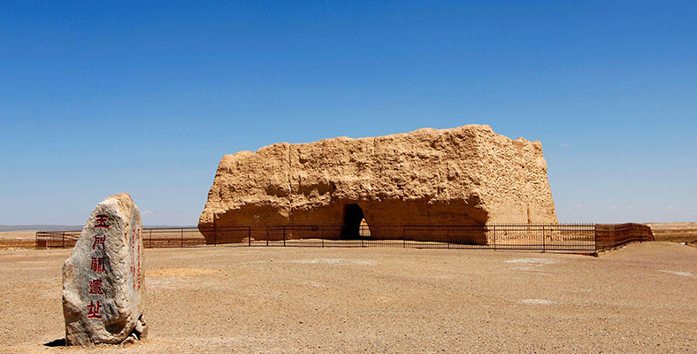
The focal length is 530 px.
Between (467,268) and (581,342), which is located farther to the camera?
(467,268)

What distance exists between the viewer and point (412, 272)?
14.0 m

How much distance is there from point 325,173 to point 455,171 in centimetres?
716

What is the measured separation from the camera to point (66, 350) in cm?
615

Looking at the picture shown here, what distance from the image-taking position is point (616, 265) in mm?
16000

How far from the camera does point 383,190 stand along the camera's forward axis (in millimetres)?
26828

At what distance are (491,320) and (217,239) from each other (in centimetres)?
2445

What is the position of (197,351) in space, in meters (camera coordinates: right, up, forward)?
(-1.79, -2.07, 6.33)

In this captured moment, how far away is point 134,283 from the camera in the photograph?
663cm

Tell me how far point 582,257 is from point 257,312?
13183 mm

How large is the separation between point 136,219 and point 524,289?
26.7 ft

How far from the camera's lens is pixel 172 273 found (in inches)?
508

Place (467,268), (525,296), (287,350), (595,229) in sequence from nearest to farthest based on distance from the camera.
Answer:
1. (287,350)
2. (525,296)
3. (467,268)
4. (595,229)

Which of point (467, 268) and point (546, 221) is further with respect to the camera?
point (546, 221)

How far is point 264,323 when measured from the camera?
8.19 meters

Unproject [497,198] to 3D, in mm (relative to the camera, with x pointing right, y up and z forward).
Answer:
(6980, -1015, 24984)

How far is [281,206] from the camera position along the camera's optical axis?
2928cm

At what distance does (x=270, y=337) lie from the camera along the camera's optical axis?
720cm

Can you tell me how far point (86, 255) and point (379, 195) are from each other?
69.5 feet

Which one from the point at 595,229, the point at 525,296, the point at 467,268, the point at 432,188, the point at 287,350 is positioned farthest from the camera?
the point at 432,188

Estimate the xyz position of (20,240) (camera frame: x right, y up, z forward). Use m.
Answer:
(-26.09, -5.03, 42.47)

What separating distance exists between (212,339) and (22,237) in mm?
56688

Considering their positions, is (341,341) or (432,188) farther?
(432,188)
